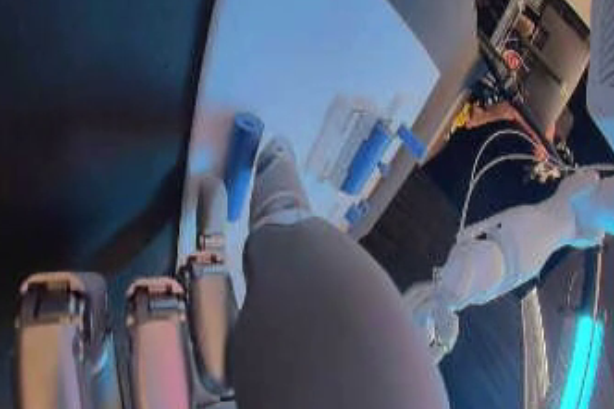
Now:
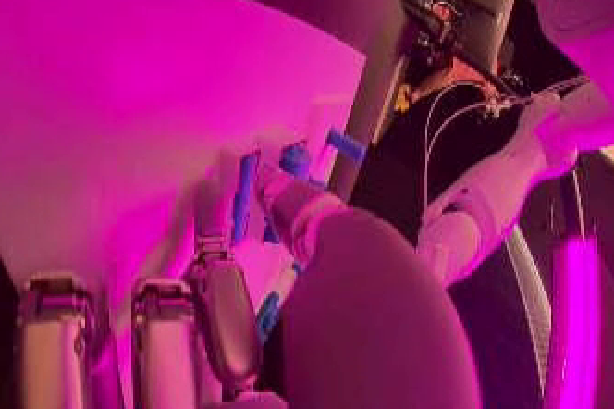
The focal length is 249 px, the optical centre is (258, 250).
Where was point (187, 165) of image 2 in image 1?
[320, 93]
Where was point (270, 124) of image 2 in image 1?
[370, 94]
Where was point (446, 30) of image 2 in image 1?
[512, 79]
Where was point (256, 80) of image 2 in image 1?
[373, 55]
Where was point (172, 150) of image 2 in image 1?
[318, 76]
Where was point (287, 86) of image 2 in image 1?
[387, 70]
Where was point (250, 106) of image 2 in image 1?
[364, 72]
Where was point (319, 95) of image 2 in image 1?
[402, 89]
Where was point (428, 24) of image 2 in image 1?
[496, 68]
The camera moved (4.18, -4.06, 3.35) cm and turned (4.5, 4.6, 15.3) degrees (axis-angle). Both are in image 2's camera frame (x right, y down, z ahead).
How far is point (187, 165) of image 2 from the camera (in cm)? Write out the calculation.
In image 1: (320, 93)
Lens distortion: too large to triangulate
Estimated depth ~ 11.7 cm
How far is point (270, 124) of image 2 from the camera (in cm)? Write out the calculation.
In image 1: (370, 94)
Lens distortion: too large to triangulate
Estimated depth ~ 16.4 cm
